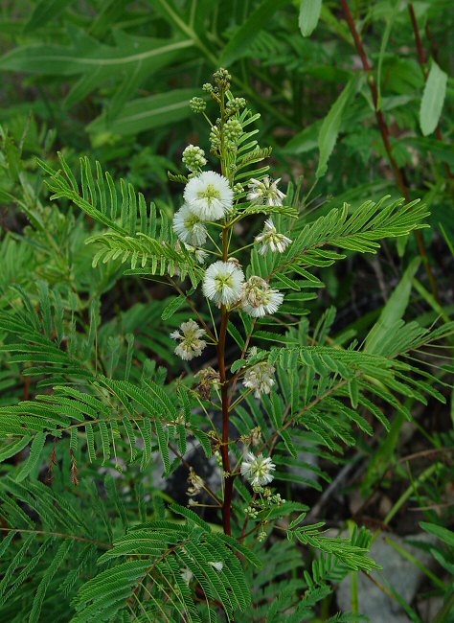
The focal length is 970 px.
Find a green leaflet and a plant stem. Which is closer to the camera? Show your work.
Green leaflet: at (145, 114), depth ≈ 88.4 cm
Plant stem: at (221, 359), depth ≈ 44.2 cm
Depths: 44.2 < 88.4
Answer: plant stem
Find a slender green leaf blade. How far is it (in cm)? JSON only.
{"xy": [432, 100], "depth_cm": 64.6}
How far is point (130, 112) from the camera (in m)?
0.876
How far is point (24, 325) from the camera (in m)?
0.478
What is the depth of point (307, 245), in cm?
43.5
